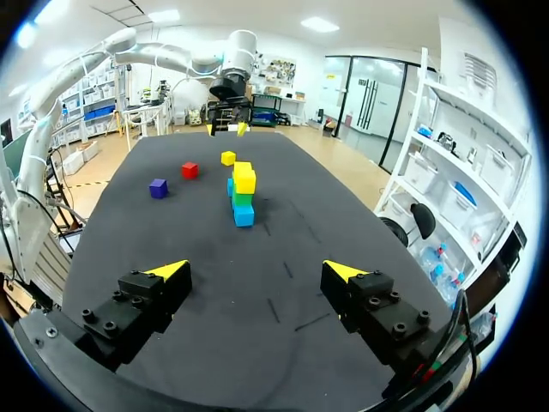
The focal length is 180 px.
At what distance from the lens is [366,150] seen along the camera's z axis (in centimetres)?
335.3

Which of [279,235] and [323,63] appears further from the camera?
[323,63]

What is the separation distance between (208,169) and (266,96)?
13.202 ft

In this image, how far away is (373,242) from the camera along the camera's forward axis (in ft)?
1.048

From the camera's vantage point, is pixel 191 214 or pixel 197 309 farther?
pixel 191 214

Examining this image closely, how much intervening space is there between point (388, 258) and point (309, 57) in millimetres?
5133

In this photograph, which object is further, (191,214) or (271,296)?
(191,214)

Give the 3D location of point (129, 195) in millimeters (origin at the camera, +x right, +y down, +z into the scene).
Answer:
(-315, -11, 345)

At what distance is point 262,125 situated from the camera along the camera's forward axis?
3.921 metres

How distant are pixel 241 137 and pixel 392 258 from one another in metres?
0.682

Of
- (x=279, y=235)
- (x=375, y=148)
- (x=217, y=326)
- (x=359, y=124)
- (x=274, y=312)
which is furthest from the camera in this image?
(x=359, y=124)

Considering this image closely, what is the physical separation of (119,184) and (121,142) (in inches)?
140.93

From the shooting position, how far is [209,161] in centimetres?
51.4

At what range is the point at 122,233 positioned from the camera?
10.10 inches

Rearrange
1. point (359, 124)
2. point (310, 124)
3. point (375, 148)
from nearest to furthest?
1. point (375, 148)
2. point (359, 124)
3. point (310, 124)

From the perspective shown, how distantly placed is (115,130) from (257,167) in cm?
486.0

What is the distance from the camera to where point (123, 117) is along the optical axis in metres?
3.041

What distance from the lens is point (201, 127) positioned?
3.552m

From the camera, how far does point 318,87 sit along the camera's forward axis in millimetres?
4123

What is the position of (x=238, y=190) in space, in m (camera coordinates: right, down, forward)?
(-0.041, -0.017, 0.300)

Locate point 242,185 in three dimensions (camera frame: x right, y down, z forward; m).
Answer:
(-0.035, -0.023, 0.297)

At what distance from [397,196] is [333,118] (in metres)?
3.539

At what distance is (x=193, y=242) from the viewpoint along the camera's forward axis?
277mm
